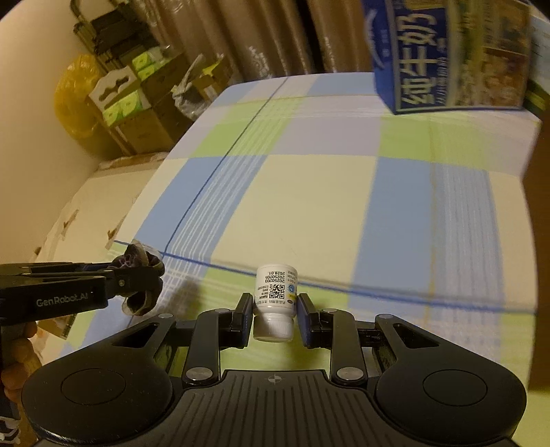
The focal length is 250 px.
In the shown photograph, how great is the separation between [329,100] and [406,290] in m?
0.341

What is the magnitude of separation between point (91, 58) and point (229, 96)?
1220mm

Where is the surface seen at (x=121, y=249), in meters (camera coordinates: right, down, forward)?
(-0.220, 0.015, 0.328)

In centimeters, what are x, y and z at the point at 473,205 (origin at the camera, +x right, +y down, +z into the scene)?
(20.9, -3.5, 20.8)

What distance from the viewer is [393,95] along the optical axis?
0.297 metres

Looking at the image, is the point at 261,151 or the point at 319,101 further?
the point at 319,101

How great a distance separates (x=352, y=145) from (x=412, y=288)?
0.650 feet

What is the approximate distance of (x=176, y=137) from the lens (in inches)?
41.22

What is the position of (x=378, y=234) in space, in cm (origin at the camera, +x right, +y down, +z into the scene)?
(9.9, -0.4, 22.8)

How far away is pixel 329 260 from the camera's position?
22.9 cm

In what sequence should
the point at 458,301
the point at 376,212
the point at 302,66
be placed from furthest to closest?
1. the point at 302,66
2. the point at 376,212
3. the point at 458,301

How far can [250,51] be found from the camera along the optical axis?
1.253m

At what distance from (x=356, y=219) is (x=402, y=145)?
0.441ft

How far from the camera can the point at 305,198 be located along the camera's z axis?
10.94 inches

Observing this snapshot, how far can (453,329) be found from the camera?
0.521 feet

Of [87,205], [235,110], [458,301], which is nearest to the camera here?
[458,301]

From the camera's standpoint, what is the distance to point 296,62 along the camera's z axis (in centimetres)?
119.3

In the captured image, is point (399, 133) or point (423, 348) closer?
point (423, 348)

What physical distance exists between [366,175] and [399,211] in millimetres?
62

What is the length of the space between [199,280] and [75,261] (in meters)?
0.955

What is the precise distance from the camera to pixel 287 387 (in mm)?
54

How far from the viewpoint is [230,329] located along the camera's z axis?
0.096m

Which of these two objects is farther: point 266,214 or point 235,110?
point 235,110
